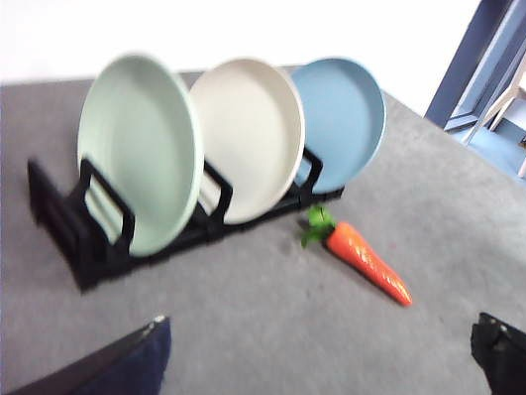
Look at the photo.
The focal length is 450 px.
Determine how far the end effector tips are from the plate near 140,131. 43.3 cm
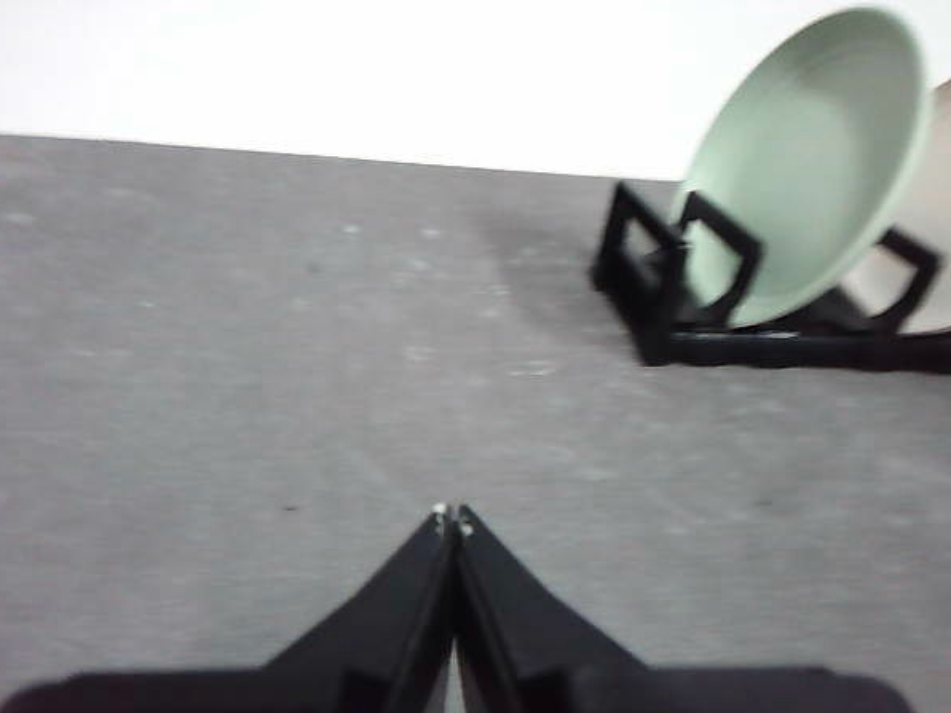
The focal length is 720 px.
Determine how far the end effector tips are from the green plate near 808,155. 43.2 cm
